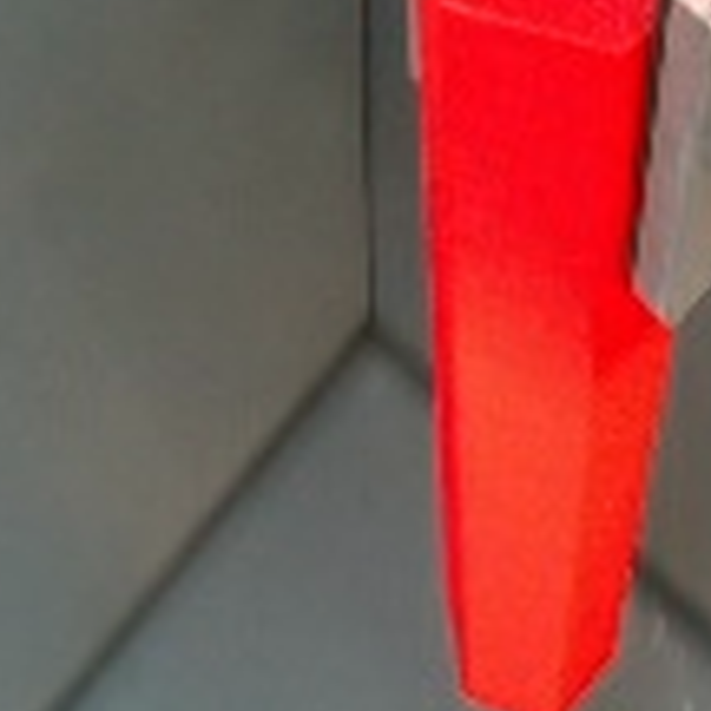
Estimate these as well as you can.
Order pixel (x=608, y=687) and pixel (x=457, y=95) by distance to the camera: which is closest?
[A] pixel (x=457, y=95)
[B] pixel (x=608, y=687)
[A] pixel (x=457, y=95)
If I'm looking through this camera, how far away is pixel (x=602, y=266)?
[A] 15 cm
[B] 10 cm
[A] 15 cm
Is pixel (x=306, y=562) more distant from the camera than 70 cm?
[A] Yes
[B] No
[B] No
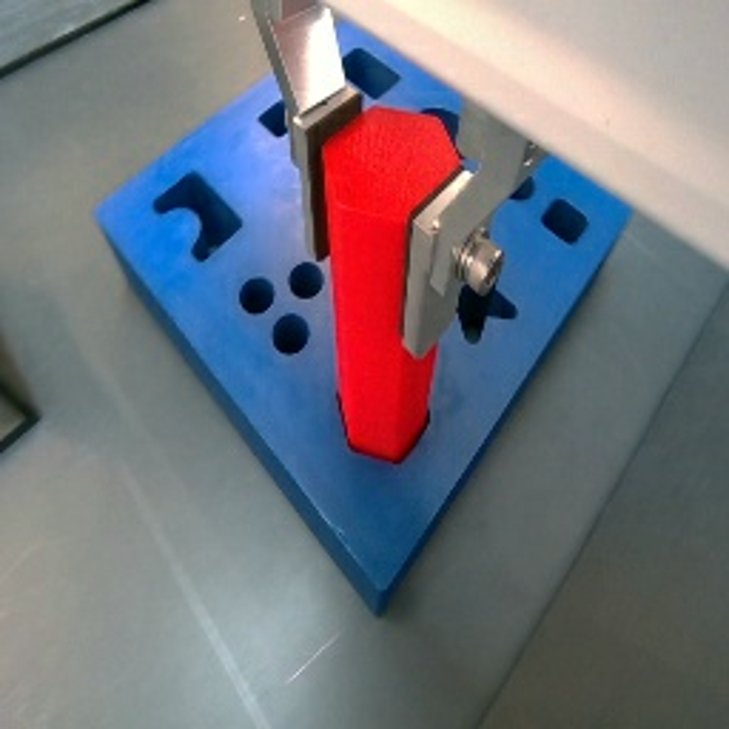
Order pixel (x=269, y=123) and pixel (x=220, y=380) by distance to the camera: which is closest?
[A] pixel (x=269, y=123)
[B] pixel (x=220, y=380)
[B] pixel (x=220, y=380)
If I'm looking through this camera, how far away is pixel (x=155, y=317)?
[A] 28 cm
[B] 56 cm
[A] 28 cm
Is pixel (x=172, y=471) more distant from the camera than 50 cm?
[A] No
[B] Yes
[A] No
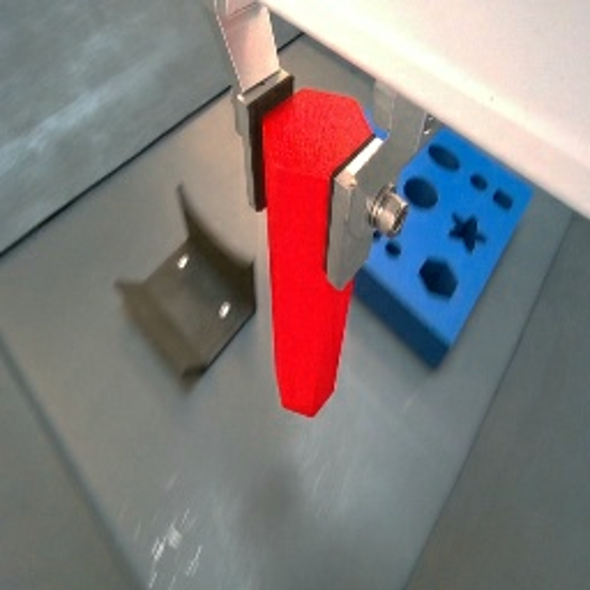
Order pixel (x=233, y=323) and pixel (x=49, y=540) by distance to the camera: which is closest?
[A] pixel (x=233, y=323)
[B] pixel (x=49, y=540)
[B] pixel (x=49, y=540)
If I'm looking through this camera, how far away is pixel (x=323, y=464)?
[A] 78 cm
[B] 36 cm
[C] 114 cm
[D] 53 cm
[B] 36 cm
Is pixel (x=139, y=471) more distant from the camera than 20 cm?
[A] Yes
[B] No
[A] Yes
